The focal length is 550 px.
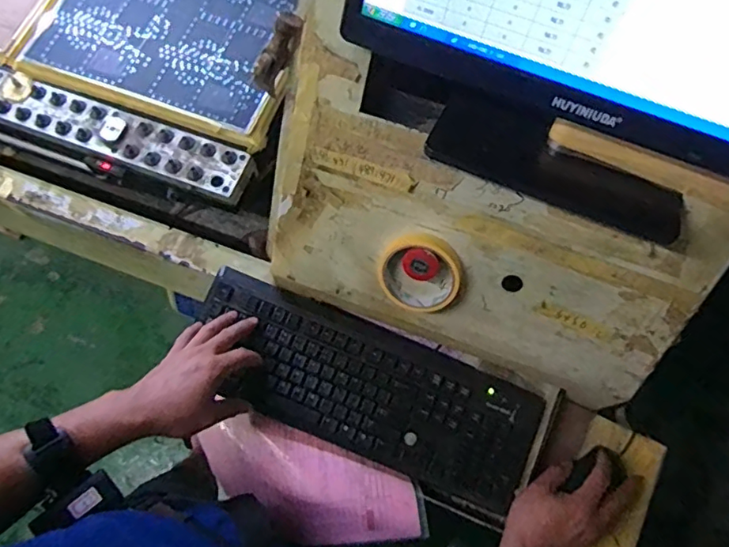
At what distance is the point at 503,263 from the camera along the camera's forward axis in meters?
0.59

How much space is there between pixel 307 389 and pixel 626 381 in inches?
14.58

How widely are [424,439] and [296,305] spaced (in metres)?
0.23

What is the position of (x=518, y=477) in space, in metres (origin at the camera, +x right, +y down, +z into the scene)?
(0.189, 0.251, 0.679)

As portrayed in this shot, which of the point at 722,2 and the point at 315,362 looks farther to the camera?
the point at 315,362

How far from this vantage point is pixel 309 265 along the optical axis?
665 mm

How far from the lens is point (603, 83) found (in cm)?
44.1

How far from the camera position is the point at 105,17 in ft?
2.90

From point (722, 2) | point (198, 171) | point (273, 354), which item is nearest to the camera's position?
point (722, 2)

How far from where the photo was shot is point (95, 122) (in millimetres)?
839

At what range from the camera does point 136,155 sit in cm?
82.2

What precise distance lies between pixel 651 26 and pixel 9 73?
91.1cm

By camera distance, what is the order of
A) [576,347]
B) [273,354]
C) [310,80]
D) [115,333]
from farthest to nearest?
[115,333]
[273,354]
[576,347]
[310,80]

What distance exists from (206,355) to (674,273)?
488 millimetres

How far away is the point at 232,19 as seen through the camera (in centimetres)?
88.4

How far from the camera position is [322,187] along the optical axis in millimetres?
605

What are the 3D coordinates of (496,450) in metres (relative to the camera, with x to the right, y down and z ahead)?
(0.163, 0.219, 0.686)

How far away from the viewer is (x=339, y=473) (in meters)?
0.67

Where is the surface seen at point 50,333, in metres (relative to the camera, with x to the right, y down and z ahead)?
(-0.978, 0.186, 1.726)

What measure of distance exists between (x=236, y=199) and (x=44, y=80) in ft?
1.20

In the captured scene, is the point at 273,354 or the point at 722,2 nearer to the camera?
the point at 722,2

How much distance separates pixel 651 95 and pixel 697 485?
1.58 m

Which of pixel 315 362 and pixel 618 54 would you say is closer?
pixel 618 54
